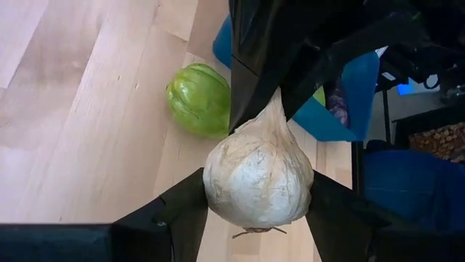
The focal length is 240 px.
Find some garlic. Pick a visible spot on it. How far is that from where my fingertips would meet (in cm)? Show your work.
Where the fingertips would meet: at (256, 174), depth ≈ 11.0 cm
Garlic: at (258, 175), depth ≈ 7.6 cm
Forward = object depth - fingertip depth = 7.6 - 11.0 = -3.4 cm
Right of the fingertips ≈ -0.2 cm
Down from the fingertips ≈ -0.6 cm
Total distance = √(forward² + right² + down²) = √((-3.4)² + (-0.2)² + (-0.6)²) = 3.5 cm
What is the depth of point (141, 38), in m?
0.265
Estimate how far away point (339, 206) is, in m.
0.069
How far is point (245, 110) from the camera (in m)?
0.100
